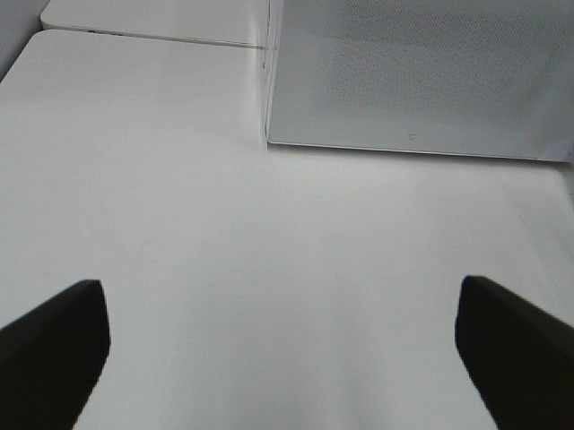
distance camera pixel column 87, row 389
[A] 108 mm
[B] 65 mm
A
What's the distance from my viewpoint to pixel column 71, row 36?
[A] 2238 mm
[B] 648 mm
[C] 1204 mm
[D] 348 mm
B
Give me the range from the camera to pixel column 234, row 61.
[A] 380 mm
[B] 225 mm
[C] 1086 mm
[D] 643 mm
D
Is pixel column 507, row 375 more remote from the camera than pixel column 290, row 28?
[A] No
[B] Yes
A
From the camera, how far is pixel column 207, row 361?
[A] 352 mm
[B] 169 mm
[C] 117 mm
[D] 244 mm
A
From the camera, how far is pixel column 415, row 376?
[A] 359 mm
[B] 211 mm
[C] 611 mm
A
